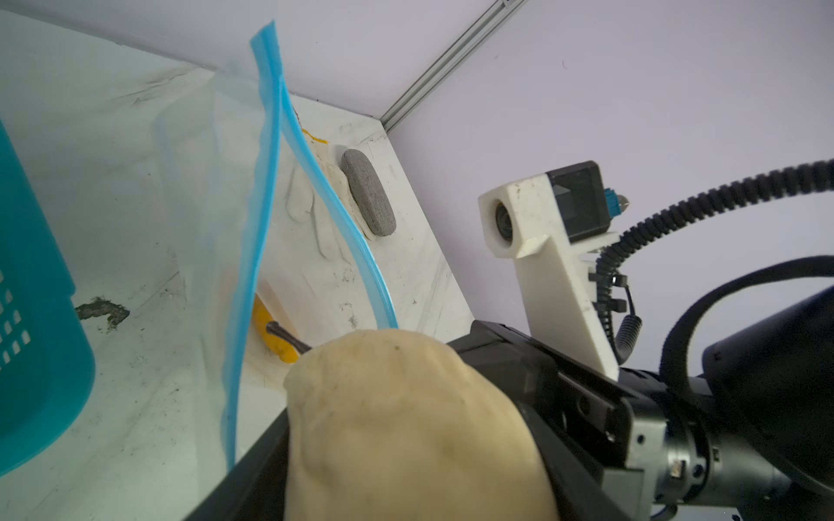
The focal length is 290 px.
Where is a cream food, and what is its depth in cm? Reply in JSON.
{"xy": [406, 429], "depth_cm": 6.4}
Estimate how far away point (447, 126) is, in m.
0.722
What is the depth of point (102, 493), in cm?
19.8
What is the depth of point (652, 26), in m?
0.514
